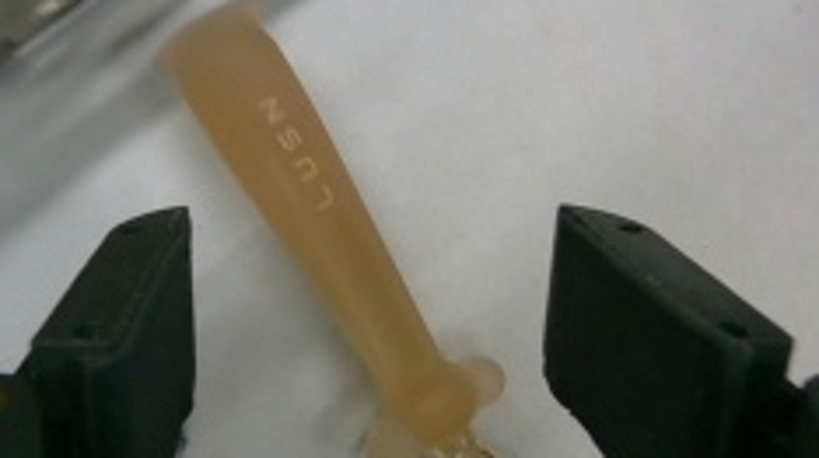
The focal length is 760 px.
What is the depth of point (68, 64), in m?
0.131
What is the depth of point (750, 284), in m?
0.147
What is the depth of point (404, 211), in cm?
13.7
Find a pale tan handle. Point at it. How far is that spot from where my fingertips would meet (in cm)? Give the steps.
Where the fingertips would meet: at (380, 254), depth: about 11.2 cm
Pale tan handle: at (253, 106), depth: about 12.2 cm
Ahead = object depth - fingertip depth = 12.2 - 11.2 = 1.0 cm
Right of the fingertips: about -1.9 cm
Down from the fingertips: about -2.3 cm
Total distance = sqrt(ahead^2 + right^2 + down^2) = sqrt(1.0^2 + (-1.9)^2 + (-2.3)^2) = 3.1 cm
